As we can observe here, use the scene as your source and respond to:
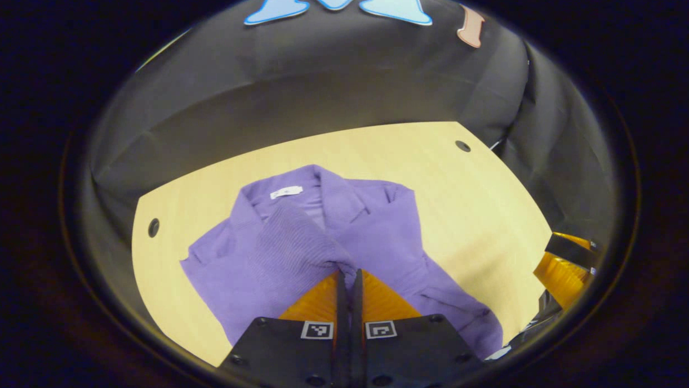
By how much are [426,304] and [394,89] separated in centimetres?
47.6

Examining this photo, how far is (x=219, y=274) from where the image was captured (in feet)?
0.640

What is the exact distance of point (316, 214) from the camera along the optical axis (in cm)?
25.5

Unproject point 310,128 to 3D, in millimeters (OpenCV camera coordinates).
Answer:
(-82, -175, 390)

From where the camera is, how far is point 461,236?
0.796ft

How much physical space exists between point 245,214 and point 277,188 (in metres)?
0.072

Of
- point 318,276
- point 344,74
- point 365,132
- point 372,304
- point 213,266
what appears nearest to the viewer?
point 372,304

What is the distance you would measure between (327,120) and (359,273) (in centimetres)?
37.2

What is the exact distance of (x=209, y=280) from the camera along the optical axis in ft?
0.603

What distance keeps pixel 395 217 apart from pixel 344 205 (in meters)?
0.074

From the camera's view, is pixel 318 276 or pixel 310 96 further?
pixel 310 96

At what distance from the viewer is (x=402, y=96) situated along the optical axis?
14.15 inches

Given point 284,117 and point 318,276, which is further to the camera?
point 284,117

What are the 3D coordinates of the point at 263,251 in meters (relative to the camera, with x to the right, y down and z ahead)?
(-0.093, 0.074, 0.180)

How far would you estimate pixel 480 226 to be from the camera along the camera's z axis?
25.3 centimetres

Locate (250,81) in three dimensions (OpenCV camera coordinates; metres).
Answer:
(-0.186, -0.252, 0.244)

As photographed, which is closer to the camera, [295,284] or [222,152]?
[295,284]

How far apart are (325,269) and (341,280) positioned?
1.21 inches

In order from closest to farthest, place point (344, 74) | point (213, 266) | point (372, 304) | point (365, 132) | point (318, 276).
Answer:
point (372, 304)
point (318, 276)
point (213, 266)
point (344, 74)
point (365, 132)

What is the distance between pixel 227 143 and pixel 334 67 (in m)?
0.304

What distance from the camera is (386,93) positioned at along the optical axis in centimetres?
34.6

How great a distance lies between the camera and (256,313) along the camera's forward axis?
0.160m

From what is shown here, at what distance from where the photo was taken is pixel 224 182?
0.299 metres
